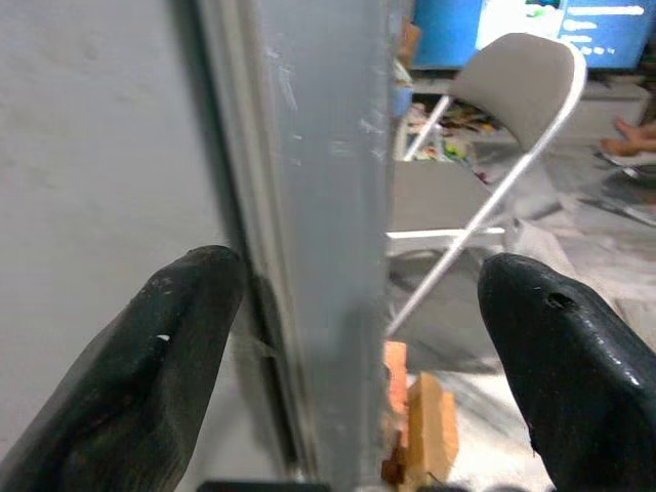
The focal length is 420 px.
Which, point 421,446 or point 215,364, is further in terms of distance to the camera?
point 421,446

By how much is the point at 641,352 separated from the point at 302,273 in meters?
0.078

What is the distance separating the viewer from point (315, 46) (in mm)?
84

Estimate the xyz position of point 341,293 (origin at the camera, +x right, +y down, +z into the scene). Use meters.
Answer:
(0.003, 0.014, 0.124)

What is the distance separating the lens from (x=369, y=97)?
95 mm

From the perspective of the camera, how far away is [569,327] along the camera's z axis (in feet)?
0.223

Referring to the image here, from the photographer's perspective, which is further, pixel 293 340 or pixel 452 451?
pixel 452 451

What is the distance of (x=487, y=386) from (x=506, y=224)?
398 mm

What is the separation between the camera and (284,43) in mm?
88

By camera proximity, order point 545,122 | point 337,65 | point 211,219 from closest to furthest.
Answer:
point 337,65, point 211,219, point 545,122

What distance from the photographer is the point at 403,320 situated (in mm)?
927

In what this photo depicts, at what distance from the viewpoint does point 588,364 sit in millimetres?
63

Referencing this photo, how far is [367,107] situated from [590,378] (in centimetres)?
6.9

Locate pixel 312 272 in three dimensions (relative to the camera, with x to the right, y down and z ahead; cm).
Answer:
(-0.6, 0.7, 11.7)

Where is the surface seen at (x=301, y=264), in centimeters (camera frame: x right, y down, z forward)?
(-0.8, 0.5, 11.4)

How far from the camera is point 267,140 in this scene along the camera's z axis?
99 millimetres

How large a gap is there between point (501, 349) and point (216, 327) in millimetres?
63

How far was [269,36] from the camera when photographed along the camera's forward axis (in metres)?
0.088

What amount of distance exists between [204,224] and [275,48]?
0.170ft

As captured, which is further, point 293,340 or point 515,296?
point 293,340

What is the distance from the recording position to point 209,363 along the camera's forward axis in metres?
0.085

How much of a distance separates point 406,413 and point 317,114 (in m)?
0.808

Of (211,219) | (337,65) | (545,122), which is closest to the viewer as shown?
(337,65)
